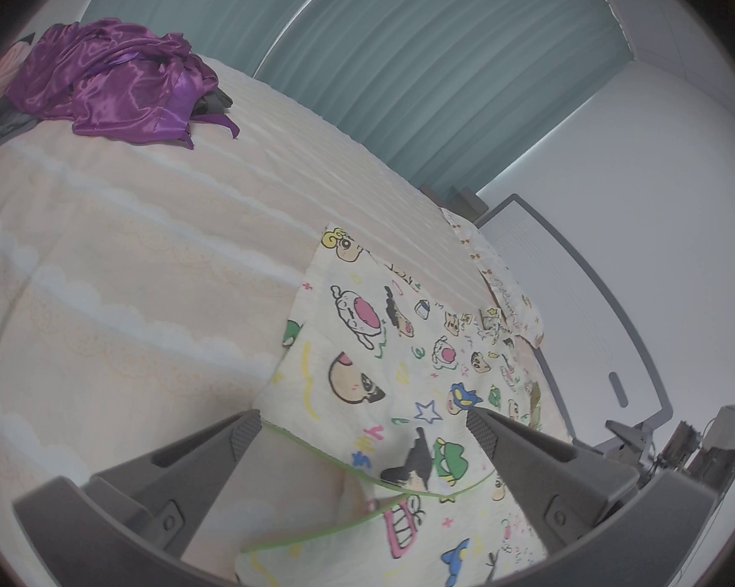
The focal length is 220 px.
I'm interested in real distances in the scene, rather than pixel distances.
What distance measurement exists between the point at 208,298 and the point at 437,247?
562 millimetres

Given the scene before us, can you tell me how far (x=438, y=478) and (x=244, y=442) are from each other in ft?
0.463

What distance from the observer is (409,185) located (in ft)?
3.442

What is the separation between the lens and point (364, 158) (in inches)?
28.93

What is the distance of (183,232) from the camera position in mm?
122

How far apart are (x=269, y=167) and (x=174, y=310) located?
23.9cm

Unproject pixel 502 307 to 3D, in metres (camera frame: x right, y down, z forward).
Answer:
(0.470, 0.046, 0.690)

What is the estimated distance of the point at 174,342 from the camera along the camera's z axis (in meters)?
0.086

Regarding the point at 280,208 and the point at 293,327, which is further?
the point at 280,208

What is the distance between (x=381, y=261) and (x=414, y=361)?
5.25 inches

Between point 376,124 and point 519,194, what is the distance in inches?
40.17

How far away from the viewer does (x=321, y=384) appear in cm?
12.0

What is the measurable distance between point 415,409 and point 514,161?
1.921 meters

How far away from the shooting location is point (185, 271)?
11.1 cm

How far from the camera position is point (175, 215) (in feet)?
0.406

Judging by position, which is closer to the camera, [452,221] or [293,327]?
[293,327]

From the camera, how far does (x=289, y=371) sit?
115 mm

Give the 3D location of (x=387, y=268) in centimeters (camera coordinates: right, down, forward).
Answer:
(2.5, -3.1, 27.2)

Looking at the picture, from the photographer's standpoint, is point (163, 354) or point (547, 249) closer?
point (163, 354)

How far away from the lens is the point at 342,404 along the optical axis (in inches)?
4.67

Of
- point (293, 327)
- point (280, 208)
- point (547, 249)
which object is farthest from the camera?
point (547, 249)

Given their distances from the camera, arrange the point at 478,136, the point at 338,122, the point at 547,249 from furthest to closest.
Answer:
the point at 478,136
the point at 338,122
the point at 547,249

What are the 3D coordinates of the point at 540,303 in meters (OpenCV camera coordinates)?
(0.856, 0.041, 0.914)
